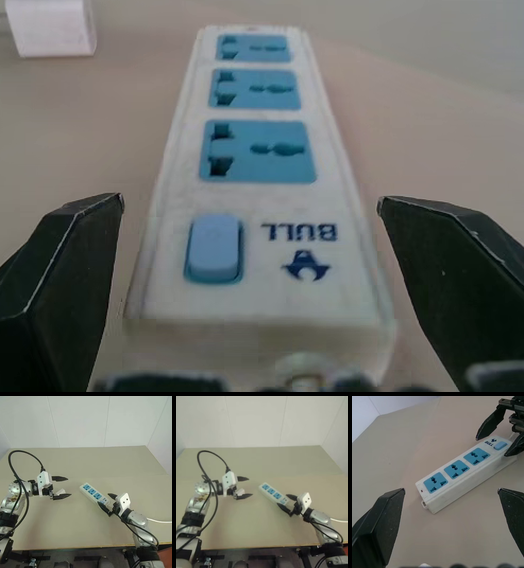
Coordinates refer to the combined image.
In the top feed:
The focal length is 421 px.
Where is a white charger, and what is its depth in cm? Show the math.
Position in the image: (52, 23)
Endpoints: (9, 24), (93, 22)
Size in pixels = √((93 − 9)² + (24 − 22)²) = 84 px
Actual size ≈ 4.9 cm
Depth = focal length × actual size ÷ size in pixels = 421 × 4.9 ÷ 84 = 24.6 cm
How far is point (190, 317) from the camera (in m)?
0.085
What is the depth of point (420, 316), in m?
0.088
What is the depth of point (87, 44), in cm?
26.4
